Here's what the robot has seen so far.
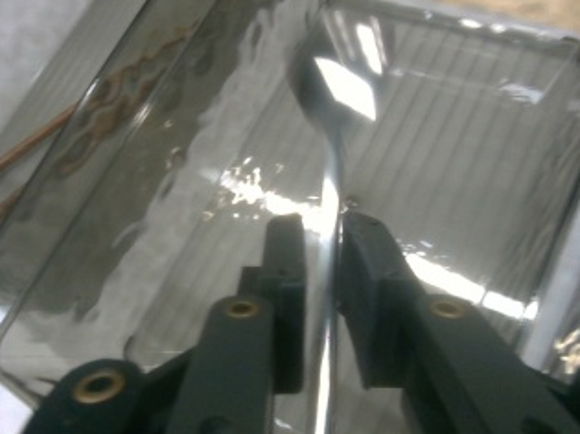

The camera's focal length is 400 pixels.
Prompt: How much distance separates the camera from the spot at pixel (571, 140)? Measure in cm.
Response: 18.1 cm.

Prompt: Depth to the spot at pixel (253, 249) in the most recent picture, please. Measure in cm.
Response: 21.3 cm.

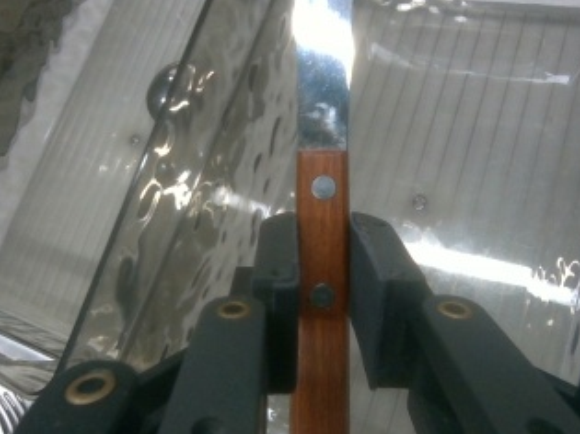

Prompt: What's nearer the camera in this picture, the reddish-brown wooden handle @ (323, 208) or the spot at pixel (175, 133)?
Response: The reddish-brown wooden handle @ (323, 208).

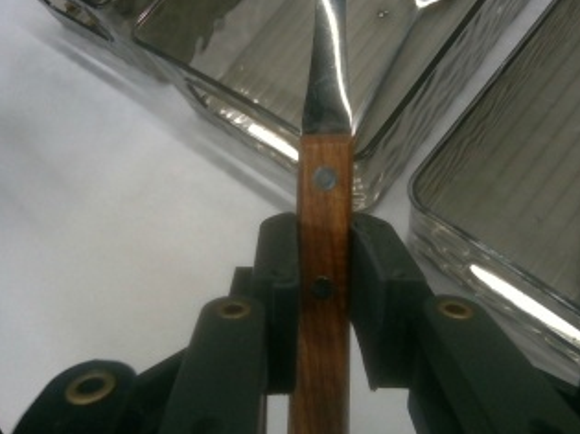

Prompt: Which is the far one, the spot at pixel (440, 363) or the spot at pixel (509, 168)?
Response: The spot at pixel (509, 168).

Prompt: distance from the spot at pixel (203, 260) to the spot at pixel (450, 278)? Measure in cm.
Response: 14.4 cm.

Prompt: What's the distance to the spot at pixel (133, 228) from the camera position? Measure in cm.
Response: 26.9 cm.

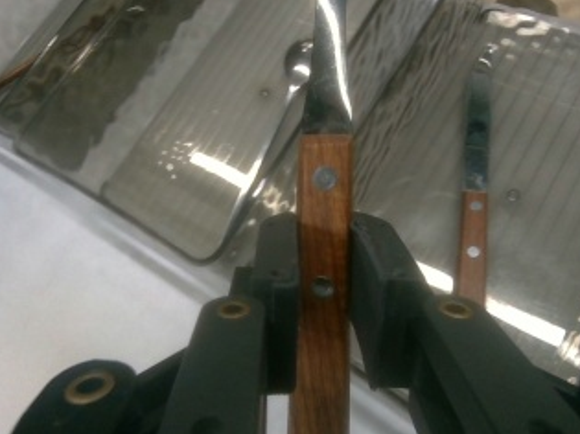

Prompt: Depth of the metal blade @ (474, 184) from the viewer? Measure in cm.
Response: 23.8 cm.

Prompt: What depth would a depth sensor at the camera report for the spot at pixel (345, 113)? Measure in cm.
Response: 8.1 cm.

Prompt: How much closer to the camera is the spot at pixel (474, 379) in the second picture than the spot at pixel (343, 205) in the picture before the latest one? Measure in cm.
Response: 3.1 cm.

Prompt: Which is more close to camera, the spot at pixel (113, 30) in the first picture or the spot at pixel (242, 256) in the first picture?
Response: The spot at pixel (242, 256) in the first picture.

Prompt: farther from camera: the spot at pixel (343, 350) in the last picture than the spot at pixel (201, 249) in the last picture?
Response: Nope.

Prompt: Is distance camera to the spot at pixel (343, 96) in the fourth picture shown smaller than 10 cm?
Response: Yep.

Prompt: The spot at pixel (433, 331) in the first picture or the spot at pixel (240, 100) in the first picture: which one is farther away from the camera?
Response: The spot at pixel (240, 100) in the first picture.

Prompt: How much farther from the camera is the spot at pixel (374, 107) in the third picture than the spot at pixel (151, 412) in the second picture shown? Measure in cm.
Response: 19.4 cm.

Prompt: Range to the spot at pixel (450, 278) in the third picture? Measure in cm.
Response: 21.3 cm.

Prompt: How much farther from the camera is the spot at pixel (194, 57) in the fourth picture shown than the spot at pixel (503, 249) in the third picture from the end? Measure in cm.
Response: 13.7 cm.

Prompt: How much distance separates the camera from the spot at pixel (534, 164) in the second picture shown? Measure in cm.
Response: 19.5 cm.

